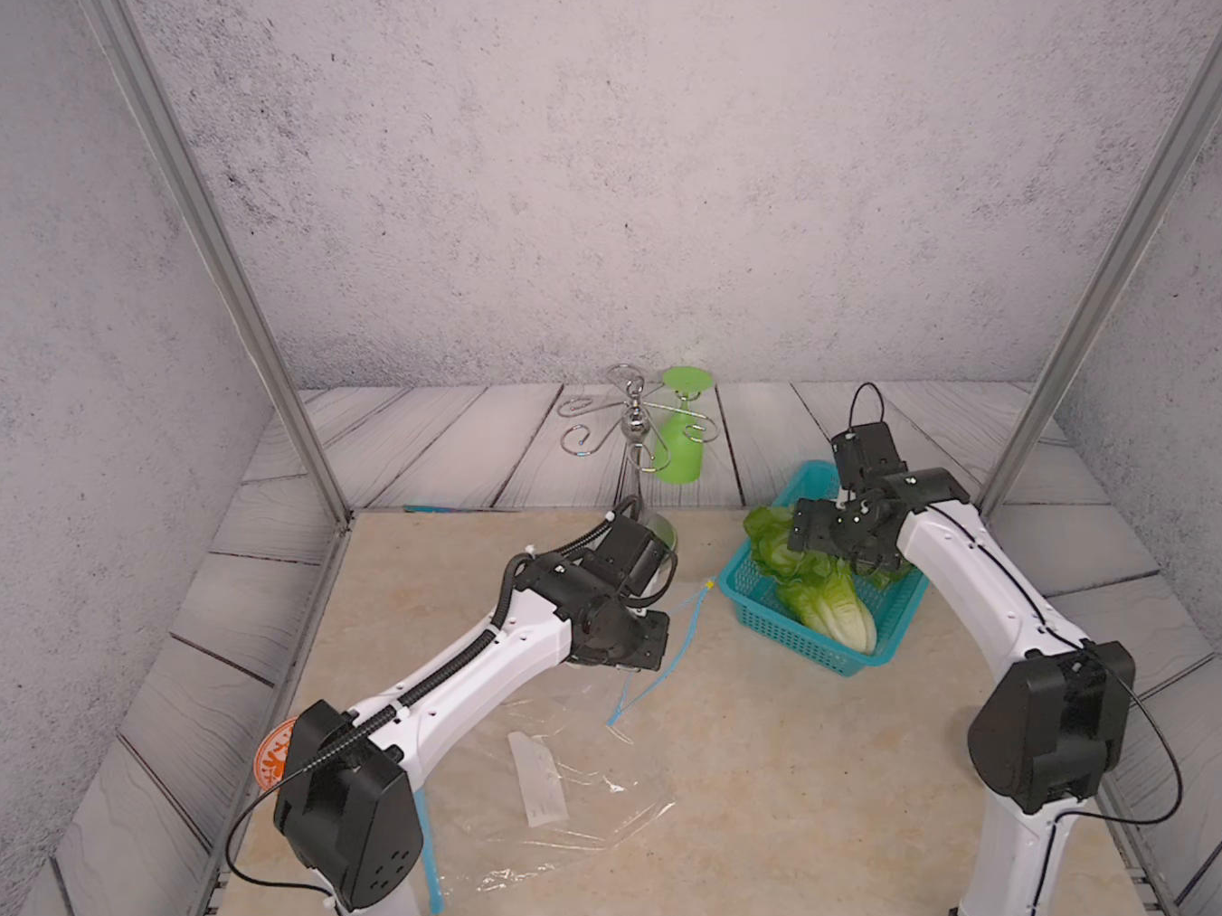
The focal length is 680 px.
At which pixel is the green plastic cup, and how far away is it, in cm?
(678, 445), 108.3 cm
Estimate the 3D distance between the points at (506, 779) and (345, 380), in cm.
66.2
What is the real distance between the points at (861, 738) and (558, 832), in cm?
43.4
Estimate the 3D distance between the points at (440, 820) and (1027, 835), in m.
0.652
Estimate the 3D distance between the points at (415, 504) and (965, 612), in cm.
98.5
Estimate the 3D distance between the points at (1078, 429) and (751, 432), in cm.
48.9
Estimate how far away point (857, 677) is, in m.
1.012
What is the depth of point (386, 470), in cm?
120.9
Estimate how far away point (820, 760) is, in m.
0.933
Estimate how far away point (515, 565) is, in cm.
59.8
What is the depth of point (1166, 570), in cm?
86.7
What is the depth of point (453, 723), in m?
0.495
